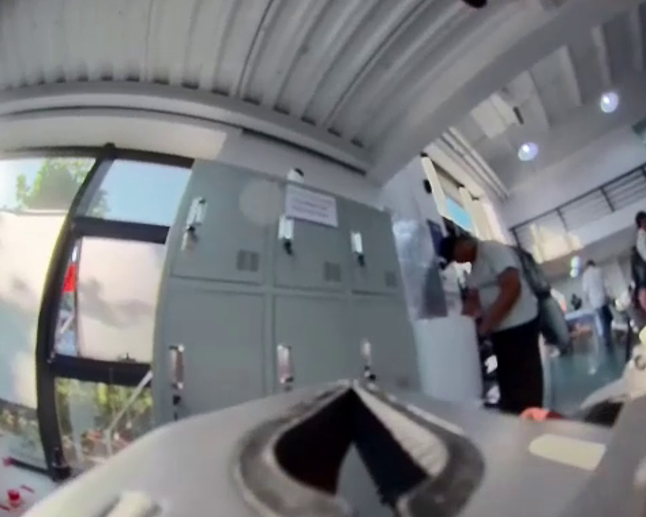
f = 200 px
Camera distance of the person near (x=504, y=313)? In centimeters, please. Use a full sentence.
Along the camera's viewing axis, the person near (x=504, y=313) is 90.2cm out.
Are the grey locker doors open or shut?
Shut
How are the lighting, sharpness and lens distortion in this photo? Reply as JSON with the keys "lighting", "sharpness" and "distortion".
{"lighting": "bright, with daylight from the windows and some ceiling lights", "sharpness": "soft and somewhat blurry", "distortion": "strong fisheye-like curving"}
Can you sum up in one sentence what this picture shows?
A wide-angle indoor view shows a block of grey metal lockers beside a tall window, with a person in a light T-shirt looking down to the right and more people in the background of a bright, high-ceilinged space.
